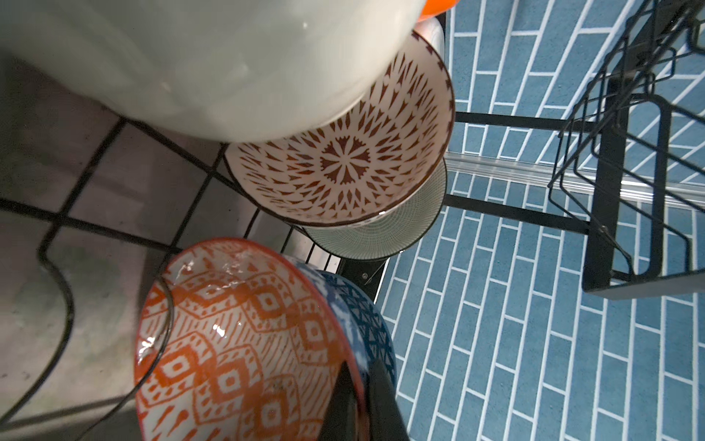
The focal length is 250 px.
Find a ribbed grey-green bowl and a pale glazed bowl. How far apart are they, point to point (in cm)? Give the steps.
Ribbed grey-green bowl: at (378, 239), depth ≈ 18.0 cm
Pale glazed bowl: at (329, 176), depth ≈ 15.9 cm
Offset across the image ≈ 5.1 cm
Depth offset = 18.0 - 15.9 = 2.1 cm
Straight-line distance = √(offset across the image² + depth offset²) = √(5.1² + 2.1²) = 5.5 cm
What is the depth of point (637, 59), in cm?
22.1
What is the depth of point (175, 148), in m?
0.121
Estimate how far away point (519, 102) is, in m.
0.458
